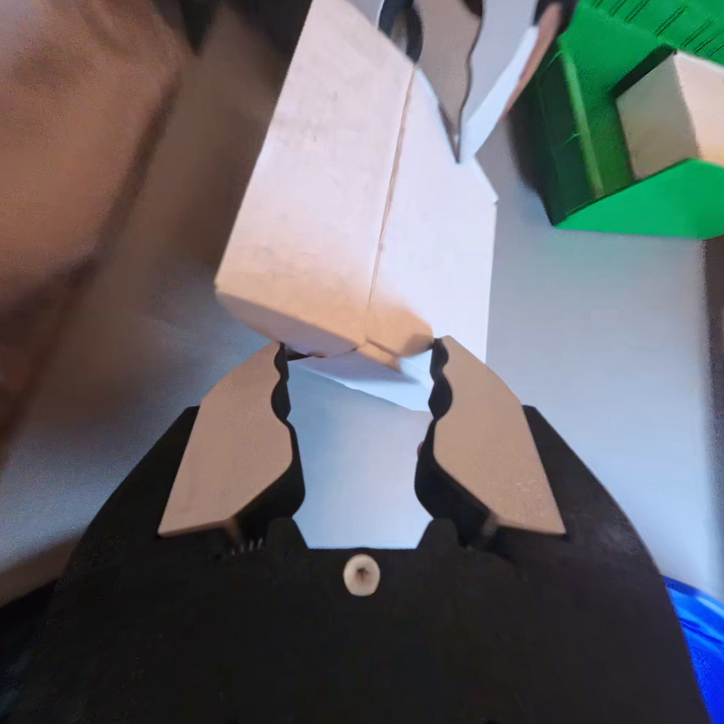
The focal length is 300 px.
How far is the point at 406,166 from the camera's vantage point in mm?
143

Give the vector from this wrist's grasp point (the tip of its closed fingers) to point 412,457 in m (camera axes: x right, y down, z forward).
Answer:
(0.037, 0.077, 0.075)

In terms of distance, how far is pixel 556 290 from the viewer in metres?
0.289

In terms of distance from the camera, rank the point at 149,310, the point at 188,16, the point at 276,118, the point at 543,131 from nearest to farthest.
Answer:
1. the point at 276,118
2. the point at 149,310
3. the point at 188,16
4. the point at 543,131

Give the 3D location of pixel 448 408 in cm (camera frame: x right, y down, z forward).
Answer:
(2.6, 1.4, 9.1)

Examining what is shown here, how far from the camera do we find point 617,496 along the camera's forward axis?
0.272 metres

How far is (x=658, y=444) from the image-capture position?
29.9 centimetres

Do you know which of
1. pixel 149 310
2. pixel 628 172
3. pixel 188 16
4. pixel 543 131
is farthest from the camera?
pixel 628 172

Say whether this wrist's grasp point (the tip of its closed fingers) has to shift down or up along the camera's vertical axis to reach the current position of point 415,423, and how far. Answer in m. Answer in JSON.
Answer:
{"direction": "down", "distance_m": 0.054}

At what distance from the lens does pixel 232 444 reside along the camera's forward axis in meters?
0.078

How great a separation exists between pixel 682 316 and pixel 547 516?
439mm

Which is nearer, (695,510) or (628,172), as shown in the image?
(695,510)

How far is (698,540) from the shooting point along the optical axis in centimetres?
29.4

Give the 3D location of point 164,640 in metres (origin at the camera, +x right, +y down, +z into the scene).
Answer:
(-0.028, 0.039, 0.043)

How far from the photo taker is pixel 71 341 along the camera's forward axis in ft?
0.549

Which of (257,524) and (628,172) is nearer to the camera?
(257,524)

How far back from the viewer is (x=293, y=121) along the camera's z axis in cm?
11.1

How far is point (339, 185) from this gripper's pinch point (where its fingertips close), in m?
0.066

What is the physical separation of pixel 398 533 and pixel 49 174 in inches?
11.48

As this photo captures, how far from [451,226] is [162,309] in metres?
0.174

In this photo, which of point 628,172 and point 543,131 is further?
point 628,172

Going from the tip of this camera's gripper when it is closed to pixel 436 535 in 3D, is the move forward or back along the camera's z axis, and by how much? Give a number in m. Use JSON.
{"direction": "back", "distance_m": 0.086}

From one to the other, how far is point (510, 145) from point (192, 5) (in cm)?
28.3

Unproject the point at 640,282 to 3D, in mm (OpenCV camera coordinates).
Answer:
(303, -87, 331)

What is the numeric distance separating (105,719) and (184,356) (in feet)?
0.565

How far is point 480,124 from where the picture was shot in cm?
16.0

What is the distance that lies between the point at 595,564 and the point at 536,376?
0.240m
